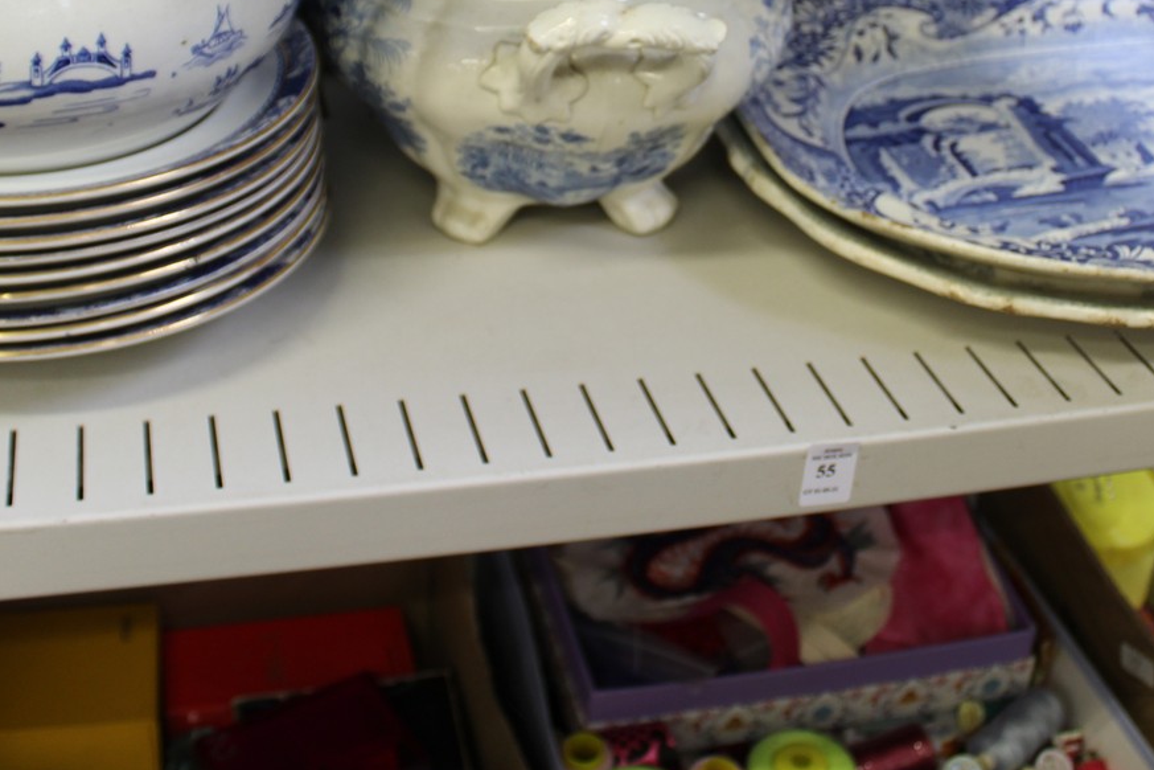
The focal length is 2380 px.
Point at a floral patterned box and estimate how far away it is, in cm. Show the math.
Pixel: (787, 687)
Opposite edges: (551, 674), (1027, 683)
Size in the image = √((1027 − 551)² + (683 − 674)²) = 476 px
Real size ≈ 24.3 cm
Depth = focal length × real size ÷ size in the image = 2380 × 24.3 ÷ 476 = 121.5 cm
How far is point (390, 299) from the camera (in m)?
1.010
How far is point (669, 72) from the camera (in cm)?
97.4
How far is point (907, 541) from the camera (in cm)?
128.0
